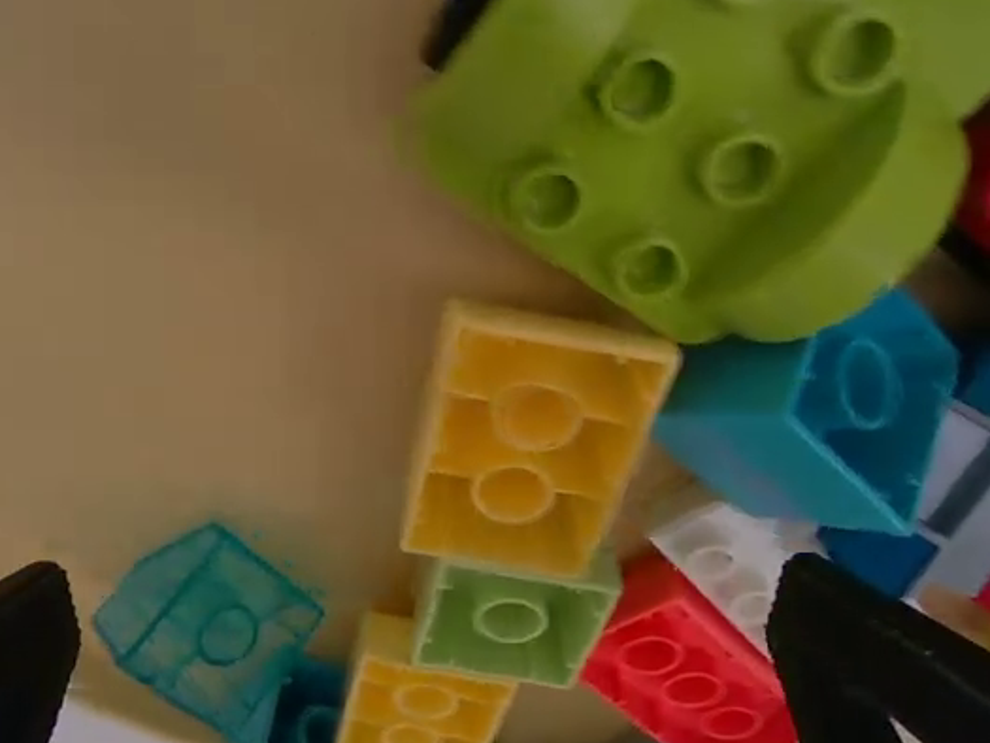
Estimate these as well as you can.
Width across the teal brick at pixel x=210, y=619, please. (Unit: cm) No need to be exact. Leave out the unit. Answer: 4
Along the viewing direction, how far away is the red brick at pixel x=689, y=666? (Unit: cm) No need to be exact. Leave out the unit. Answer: 16
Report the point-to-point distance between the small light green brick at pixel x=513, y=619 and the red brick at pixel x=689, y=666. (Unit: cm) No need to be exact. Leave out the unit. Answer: 5
